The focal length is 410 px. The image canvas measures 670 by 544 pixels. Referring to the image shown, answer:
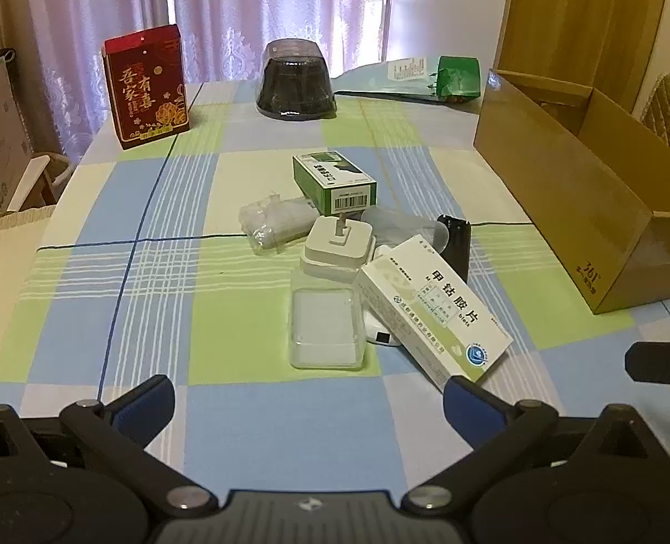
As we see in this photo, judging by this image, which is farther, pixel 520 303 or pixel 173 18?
pixel 173 18

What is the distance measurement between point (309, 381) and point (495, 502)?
0.248 metres

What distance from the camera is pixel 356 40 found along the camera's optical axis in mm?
1412

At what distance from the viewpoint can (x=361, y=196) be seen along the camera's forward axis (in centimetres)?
39.8

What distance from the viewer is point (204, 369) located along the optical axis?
0.295 meters

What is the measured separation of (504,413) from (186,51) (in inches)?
64.14

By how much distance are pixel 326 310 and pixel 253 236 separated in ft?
0.359

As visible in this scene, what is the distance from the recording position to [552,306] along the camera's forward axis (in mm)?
365

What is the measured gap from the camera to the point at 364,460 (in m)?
0.254

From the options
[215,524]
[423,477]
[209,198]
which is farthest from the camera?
[209,198]

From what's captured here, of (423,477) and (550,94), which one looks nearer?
(423,477)

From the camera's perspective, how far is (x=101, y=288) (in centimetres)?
34.2

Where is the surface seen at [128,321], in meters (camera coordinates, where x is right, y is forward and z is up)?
(-0.176, 0.319, -0.042)

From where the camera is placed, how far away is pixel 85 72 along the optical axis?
125.0 centimetres

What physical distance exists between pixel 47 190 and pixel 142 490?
146.7 cm

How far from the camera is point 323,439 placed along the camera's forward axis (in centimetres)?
26.4

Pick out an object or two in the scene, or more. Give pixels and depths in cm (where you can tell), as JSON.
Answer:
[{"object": "green bag", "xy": [458, 76], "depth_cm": 65.2}, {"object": "clear plastic case", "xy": [325, 327]}, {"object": "green box", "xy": [334, 182], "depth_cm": 39.2}, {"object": "white medicine box", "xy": [434, 311], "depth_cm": 30.0}, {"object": "red gift box", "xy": [147, 87], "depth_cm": 47.4}, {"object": "open cardboard box", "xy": [602, 190], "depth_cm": 32.9}]

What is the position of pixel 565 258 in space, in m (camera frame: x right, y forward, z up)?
(0.252, 0.402, 0.015)
